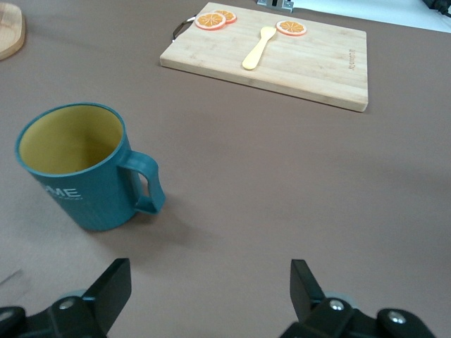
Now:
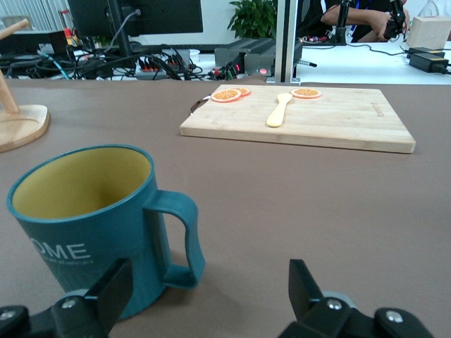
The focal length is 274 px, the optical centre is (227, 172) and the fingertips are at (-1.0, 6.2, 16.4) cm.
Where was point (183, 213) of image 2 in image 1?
[146, 171]
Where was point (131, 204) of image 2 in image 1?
[107, 165]
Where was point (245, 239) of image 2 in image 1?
[201, 178]
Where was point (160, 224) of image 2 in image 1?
[131, 172]
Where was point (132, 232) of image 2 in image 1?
[109, 181]
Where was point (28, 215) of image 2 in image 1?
[34, 168]
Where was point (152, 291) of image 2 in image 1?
[126, 213]
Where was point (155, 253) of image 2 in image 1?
[127, 191]
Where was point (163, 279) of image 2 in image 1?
[134, 206]
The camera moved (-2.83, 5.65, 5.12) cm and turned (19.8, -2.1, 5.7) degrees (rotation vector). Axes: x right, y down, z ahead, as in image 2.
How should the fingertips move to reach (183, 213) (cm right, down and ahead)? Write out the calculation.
Same point in image 1: (146, 171)
Lens distortion: small
With the camera's turn undone = (146, 171) rotated by (-19.8, 2.1, -5.7) degrees = (157, 277)
Disparity in y = 277 - 213 = 64 px
Pixels from centre = 277 - 172 = 105 px
Depth = (focal length * move down - pixels from centre * move ahead) / disparity = (274 * 5.65 - 105 * 5.12) / 64 = (1548.1 - 537.6) / 64 = 1010.5 / 64 = 15.8 cm
Right of the camera = (x - centre x) * depth / focal length = (183 - 227) * 15.8 / 274 = -2.5 cm
Down from the camera = (y - centre y) * depth / focal length = (213 - 172) * 15.8 / 274 = 2.4 cm
Offset = (right, down, depth) - fingertips = (-2.5, 2.4, 15.8) - (-1.0, 6.2, 16.4) = (-1.5, -3.8, -0.6) cm
Between the fingers? no
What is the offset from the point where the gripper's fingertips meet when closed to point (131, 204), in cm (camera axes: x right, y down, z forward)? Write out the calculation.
Same point in image 1: (107, 165)
Lens distortion: small
With the camera's turn undone = (107, 165) rotated by (-19.8, 2.1, -5.7) degrees = (117, 274)
Disparity in y = 274 - 204 = 70 px
Pixels from centre = 274 - 172 = 102 px
Depth = (focal length * move down - pixels from centre * move ahead) / disparity = (274 * 5.65 - 102 * 5.12) / 70 = (1548.1 - 522.24) / 70 = 1025.86 / 70 = 14.7 cm
Right of the camera = (x - centre x) * depth / focal length = (131 - 227) * 14.7 / 274 = -5.2 cm
Down from the camera = (y - centre y) * depth / focal length = (204 - 172) * 14.7 / 274 = 1.7 cm
Offset = (right, down, depth) - fingertips = (-5.2, 1.7, 14.7) - (-1.0, 6.2, 16.4) = (-4.2, -4.5, -1.7) cm
Between the fingers? no
